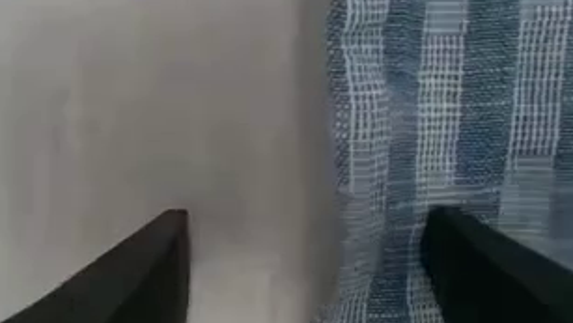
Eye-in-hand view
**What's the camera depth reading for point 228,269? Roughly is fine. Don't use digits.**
ten centimetres

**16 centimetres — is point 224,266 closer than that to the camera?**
yes

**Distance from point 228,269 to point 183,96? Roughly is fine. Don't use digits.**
three centimetres

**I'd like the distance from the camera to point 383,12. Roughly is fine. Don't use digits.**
nine centimetres

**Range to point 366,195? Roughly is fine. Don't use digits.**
ten centimetres

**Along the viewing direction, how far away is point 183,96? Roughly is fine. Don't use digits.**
nine centimetres

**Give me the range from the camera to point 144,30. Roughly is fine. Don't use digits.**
nine centimetres

